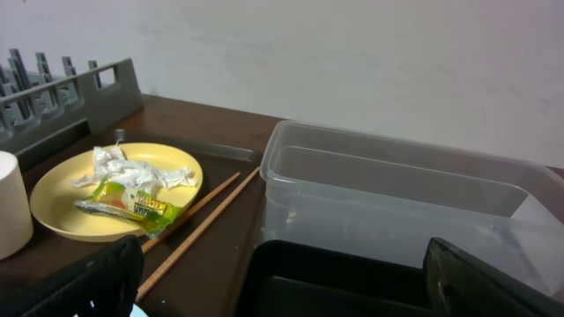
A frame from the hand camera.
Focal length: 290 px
What's the approach-axis offset to the dark serving tray at <196, 290> from the fingertips, in centimetres? Roughly is fine.
=> 11
What's the approach-axis offset to the yellow plate at <79, 225> from the fingertips, in centimetres? Roughly is fine.
=> 17
how far left or right do the fingers have to go to be in line with the dark serving tray at <196, 290>
(in centimetres) Roughly is fine.
=> left: 7
How far is the dark serving tray at <196, 290> from the tool's pointing line, up or down, in the wrist camera image, in centimetres? Roughly is fine.
=> down: 14
